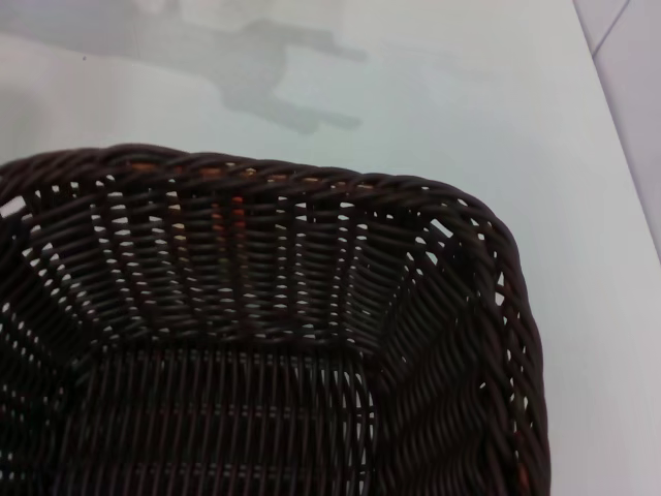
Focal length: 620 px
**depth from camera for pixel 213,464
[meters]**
About 0.322 m from the camera.

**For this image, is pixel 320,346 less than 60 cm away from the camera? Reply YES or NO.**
YES

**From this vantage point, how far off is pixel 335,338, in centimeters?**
About 36.0 cm from the camera.

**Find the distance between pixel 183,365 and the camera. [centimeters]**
Looks like 35.0 cm.

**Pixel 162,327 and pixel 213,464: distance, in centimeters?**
8.0 cm

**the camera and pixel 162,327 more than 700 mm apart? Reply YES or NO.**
NO

